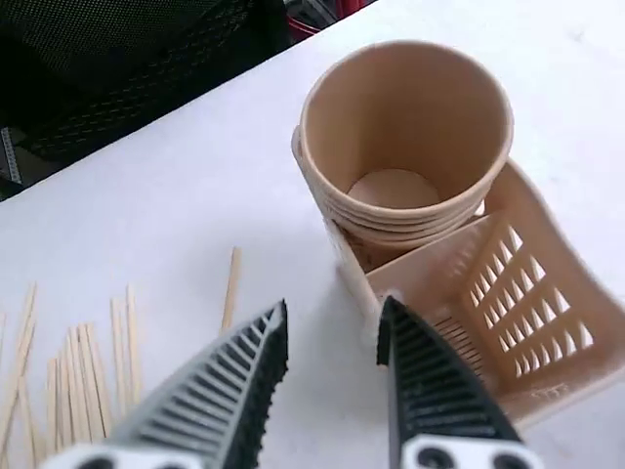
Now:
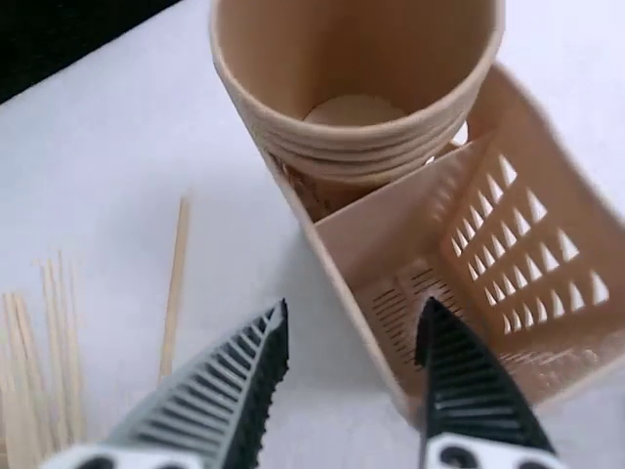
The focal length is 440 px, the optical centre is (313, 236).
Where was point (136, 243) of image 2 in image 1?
[193, 284]
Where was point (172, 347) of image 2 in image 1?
hidden
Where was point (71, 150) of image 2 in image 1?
[141, 200]
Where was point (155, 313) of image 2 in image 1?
[208, 346]
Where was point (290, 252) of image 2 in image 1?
[329, 298]
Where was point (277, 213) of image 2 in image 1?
[319, 263]
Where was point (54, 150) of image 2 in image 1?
[126, 199]
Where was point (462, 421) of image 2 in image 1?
on the gripper
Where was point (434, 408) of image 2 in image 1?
on the gripper
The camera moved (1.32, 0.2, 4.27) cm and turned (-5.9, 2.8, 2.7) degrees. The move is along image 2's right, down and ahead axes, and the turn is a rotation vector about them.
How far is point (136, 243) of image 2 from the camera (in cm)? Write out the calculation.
In image 1: (193, 284)
Lens distortion: small
Corrected for the turn = (193, 284) rotated by (5.9, -2.8, -2.7) degrees = (172, 245)
Disparity in x = 172 − 136 = 36 px
Pixels from centre = 172 − 313 = -141 px
Depth = (focal length × move right − pixels from centre × move ahead) ÷ disparity = (440 × 1.32 − (-141) × 4.27) ÷ 36 = (580.8 − (-602.07)) ÷ 36 = 1182.87 ÷ 36 = 32.9 cm
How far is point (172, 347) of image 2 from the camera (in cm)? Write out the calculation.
In image 1: hidden, so can't triangulate
Depth ≈ 29.9 cm
